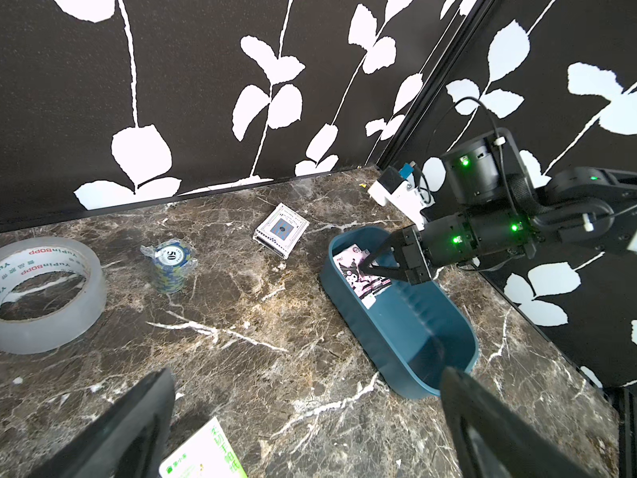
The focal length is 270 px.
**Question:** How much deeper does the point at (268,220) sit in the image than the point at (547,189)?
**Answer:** about 17.1 cm

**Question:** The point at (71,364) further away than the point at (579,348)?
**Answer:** nope

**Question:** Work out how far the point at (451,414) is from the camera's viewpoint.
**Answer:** about 9.5 cm

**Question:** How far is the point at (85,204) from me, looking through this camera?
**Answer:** about 37.6 cm

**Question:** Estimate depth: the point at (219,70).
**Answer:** about 36.0 cm

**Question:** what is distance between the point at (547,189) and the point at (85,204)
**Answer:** about 58.2 cm

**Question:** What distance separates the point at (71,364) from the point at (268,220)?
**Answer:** about 28.9 cm

